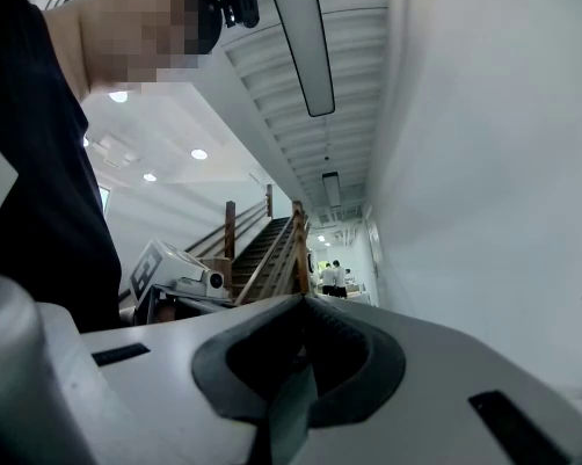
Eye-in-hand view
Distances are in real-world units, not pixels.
Give me the direct distance from the point at (289, 229) to the point at (380, 176).
5 feet.
Judging by depth only, is the point at (385, 235) nearer to the viewer than the point at (206, 67)? Yes or no?
No.
What's the distance between the point at (402, 72) and the point at (206, 67)?
4 feet.
What depth would a depth sensor at the camera report for the point at (380, 176)?
6 feet.
Give the depth of the point at (289, 229) relative to the camera.
8 feet.
How big is the depth gap between the point at (397, 204) and the point at (310, 92)?
2 feet.
